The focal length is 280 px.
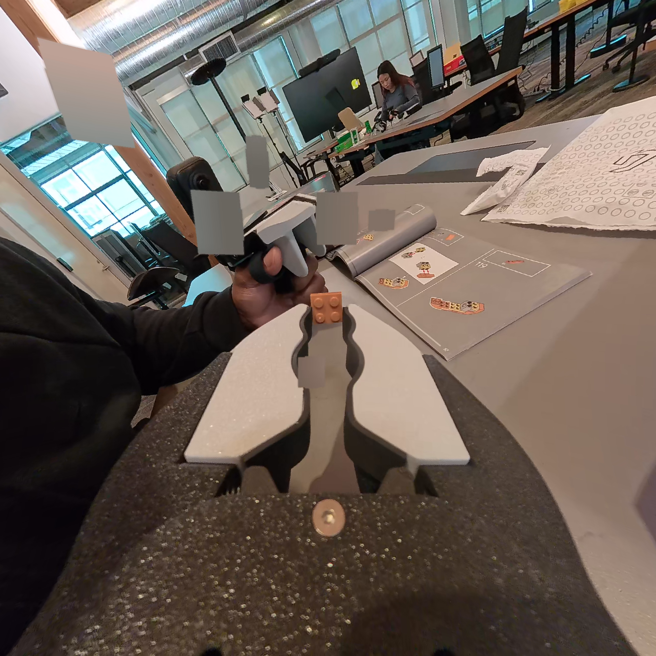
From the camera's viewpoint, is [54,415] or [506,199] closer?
[54,415]

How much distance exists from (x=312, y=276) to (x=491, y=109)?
2934 millimetres

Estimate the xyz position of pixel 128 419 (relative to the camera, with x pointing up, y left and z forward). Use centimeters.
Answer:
(-9.6, 20.9, 28.9)

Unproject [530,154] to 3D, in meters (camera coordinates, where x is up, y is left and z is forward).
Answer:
(0.206, -0.241, 0.327)

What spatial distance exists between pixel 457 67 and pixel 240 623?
623.6cm

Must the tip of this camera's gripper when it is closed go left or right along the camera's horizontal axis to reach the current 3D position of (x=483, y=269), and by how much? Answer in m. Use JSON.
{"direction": "right", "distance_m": 0.148}

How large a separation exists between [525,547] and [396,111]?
3.838 metres

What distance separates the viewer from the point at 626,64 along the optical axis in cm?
319.8

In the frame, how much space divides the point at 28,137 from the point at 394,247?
5.234m

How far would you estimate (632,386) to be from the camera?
0.142 metres

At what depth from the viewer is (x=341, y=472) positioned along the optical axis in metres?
0.177

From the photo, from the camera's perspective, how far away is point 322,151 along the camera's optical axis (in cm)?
427.8

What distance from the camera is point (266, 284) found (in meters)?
0.292

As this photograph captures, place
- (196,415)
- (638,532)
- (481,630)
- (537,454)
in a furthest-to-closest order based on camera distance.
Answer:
(537,454), (638,532), (196,415), (481,630)

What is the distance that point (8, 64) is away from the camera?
2.769m

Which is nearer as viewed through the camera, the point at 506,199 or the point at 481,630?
the point at 481,630

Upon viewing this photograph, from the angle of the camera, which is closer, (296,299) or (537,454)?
(537,454)

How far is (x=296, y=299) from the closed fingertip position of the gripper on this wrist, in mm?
168

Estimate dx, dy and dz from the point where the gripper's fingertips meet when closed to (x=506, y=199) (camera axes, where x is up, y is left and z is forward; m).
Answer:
(0.140, -0.209, 0.177)

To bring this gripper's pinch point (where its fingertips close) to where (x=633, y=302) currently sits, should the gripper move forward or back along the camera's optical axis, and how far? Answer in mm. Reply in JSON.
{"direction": "forward", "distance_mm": 30}

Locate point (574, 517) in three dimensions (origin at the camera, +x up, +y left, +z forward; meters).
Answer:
(-0.080, -0.104, 0.117)

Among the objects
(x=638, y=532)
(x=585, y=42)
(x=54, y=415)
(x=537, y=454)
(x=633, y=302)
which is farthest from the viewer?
(x=585, y=42)

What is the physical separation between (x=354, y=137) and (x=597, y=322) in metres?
3.945

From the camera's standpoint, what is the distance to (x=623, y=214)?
216mm

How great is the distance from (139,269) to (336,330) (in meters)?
1.863

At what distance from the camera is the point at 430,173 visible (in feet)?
1.849

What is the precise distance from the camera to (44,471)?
0.667 feet
